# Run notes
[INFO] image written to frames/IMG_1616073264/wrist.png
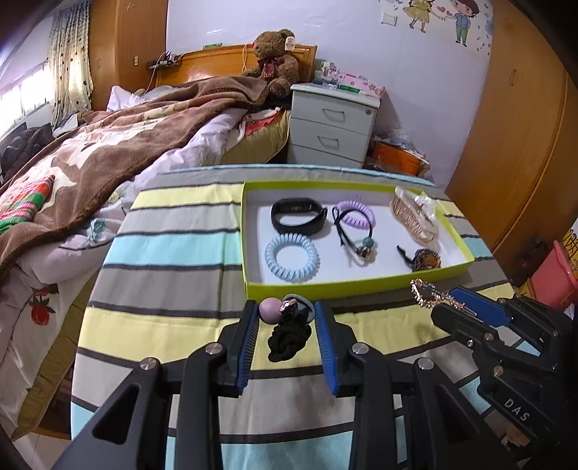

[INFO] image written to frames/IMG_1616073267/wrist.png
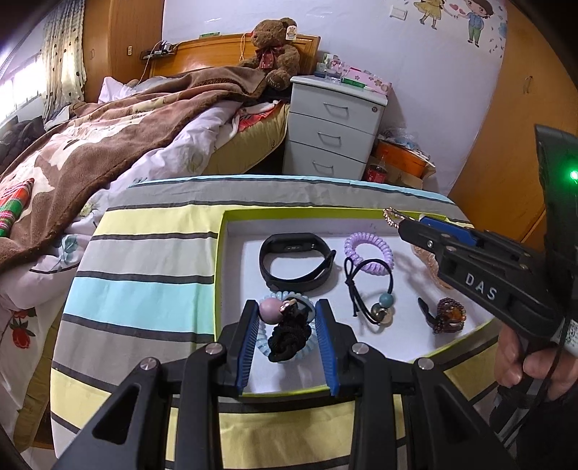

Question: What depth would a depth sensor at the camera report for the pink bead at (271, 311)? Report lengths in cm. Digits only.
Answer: 11.3

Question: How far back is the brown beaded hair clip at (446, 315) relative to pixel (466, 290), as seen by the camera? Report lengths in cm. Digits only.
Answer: 8.6

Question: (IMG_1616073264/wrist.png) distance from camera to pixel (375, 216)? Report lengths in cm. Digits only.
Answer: 28.4

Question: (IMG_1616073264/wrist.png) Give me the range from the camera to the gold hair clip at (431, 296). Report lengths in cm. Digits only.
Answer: 13.2

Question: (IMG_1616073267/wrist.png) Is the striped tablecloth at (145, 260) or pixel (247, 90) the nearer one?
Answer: striped tablecloth at (145, 260)

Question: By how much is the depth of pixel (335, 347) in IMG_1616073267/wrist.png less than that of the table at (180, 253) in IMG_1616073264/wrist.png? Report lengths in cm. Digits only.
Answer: 13.7

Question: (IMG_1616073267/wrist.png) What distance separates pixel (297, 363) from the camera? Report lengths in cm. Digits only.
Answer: 14.1

